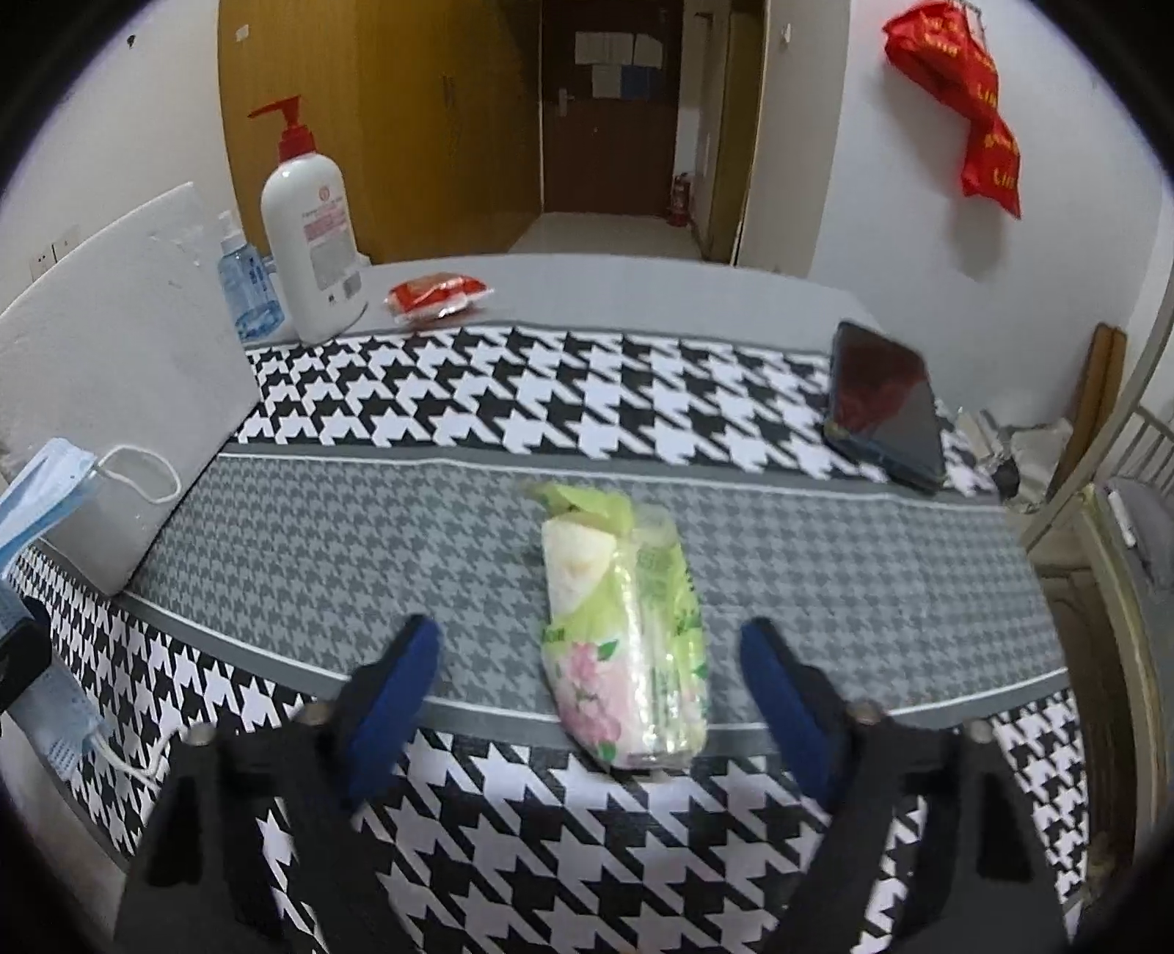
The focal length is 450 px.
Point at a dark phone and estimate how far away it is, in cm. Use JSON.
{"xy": [885, 404], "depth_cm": 22.0}
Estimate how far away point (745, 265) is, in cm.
161.0
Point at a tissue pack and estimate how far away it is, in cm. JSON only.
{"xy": [624, 624], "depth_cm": 11.4}
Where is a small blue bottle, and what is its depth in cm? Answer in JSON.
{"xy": [246, 283], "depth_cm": 27.1}
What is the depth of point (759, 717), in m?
0.126
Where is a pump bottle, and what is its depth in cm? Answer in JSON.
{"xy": [312, 221], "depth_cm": 22.2}
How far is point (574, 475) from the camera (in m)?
0.194
